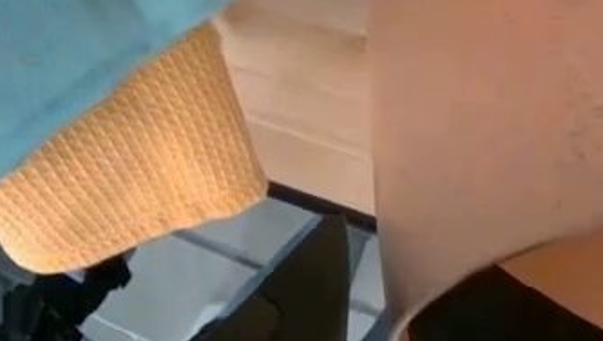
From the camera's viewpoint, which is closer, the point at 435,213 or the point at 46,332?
the point at 435,213

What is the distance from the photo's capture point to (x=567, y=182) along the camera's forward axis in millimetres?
79

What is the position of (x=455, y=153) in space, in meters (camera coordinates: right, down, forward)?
(0.024, -0.003, 0.091)

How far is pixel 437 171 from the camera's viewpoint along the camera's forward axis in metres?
0.09

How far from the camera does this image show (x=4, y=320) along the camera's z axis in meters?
0.59

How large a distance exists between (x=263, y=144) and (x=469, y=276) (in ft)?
1.10

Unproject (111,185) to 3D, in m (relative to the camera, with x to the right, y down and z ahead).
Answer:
(-0.057, 0.004, 0.181)

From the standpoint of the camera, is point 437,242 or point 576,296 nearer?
point 437,242

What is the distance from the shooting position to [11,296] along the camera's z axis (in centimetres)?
60.4

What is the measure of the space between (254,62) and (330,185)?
10.5cm

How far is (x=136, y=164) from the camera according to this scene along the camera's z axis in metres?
0.18

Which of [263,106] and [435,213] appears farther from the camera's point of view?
[263,106]

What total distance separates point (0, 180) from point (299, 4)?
0.19 metres

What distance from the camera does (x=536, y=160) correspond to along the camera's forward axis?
3.25 inches

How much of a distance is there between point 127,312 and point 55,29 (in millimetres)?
3470

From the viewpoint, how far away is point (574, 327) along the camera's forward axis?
6.6 cm

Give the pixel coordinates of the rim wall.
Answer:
(390, 298)

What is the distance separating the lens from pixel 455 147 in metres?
0.09
